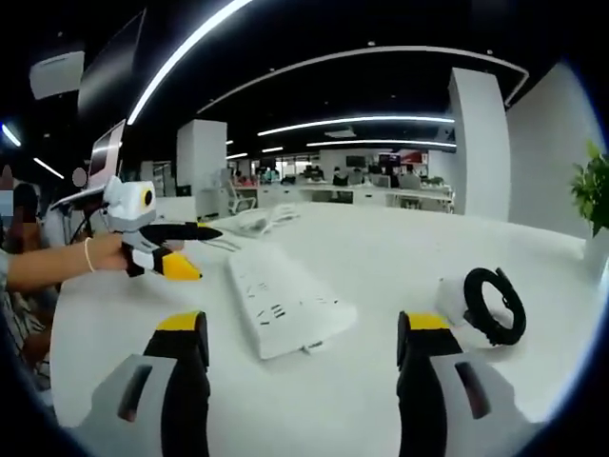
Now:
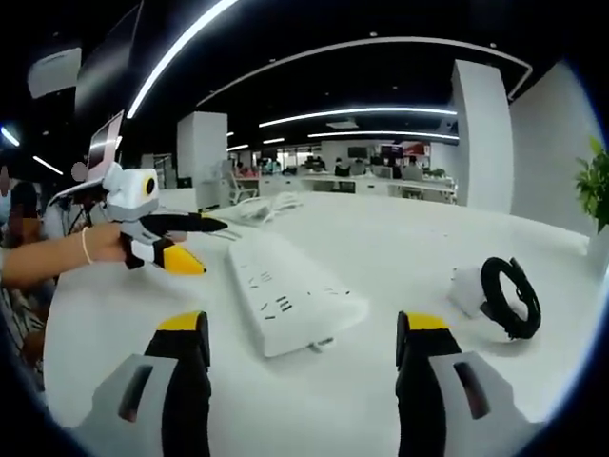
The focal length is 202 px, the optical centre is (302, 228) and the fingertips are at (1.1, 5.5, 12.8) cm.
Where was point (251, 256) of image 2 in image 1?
[250, 267]
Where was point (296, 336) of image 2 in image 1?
[289, 340]
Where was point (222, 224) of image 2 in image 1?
[218, 232]
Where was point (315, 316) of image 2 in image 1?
[307, 323]
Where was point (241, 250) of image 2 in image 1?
[240, 262]
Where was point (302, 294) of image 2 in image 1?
[294, 303]
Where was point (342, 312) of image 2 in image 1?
[332, 319]
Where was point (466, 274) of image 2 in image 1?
[451, 284]
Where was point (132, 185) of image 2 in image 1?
[132, 197]
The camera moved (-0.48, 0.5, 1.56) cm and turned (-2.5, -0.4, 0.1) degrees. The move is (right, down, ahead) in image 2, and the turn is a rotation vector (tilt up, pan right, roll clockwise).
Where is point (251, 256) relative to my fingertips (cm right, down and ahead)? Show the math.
Match in image 1: (250, 267)
Lens distortion: small
Without the rotation = (250, 267) rotated by (2.5, 0.4, -0.1) degrees = (252, 258)
Shift in y = 258 - 256 = 2 px, too small to triangulate
Depth: about 24.9 cm
Right of the camera: about -6.5 cm
Down from the camera: about 3.5 cm
From the fingertips = (right, down, depth) - fingertips = (-6.5, 3.5, 24.9) - (1.1, 5.5, 12.8) = (-7.6, -2.0, 12.1) cm
If I closed now, would that point be between the fingertips? no
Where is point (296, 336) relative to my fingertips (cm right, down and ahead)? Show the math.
Match in image 1: (289, 340)
Lens distortion: too large to triangulate
Depth: about 13.4 cm
Right of the camera: about -0.5 cm
Down from the camera: about 8.0 cm
From the fingertips = (right, down, depth) - fingertips = (-0.5, 8.0, 13.4) - (1.1, 5.5, 12.8) = (-1.6, 2.5, 0.6) cm
If I closed now, would that point be between the fingertips? no
